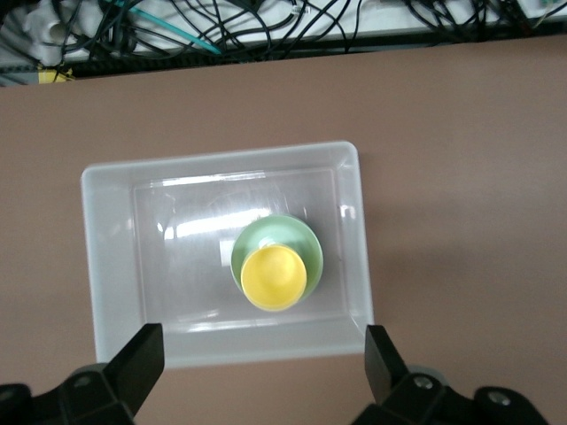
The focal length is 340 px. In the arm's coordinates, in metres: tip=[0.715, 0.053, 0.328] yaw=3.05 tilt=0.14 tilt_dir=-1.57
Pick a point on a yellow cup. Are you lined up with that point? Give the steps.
Yellow cup: pixel (275, 274)
Spot straight below the gripper: (280, 280)
Gap right in the image ≈ -0.007 m
Gap up in the image ≈ 0.008 m
Image right, in the arm's axes = (cos(yaw), sin(yaw)) = (cos(3.05), sin(3.05)) = (-0.996, 0.091)
Image up, in the arm's axes = (-sin(yaw), cos(yaw)) = (-0.091, -0.996)
Move = gap right × image right + gap up × image up = -0.007 × (-0.996, 0.091) + 0.008 × (-0.091, -0.996) = (0.006, -0.009) m
New position = tip + move = (0.715, 0.053) + (0.006, -0.009) = (0.721, 0.044) m
Length of the move = √(0.006² + (-0.009)²) = 0.011 m
Lined up (within 0.02 m)? 0.011 < 0.02, so yes
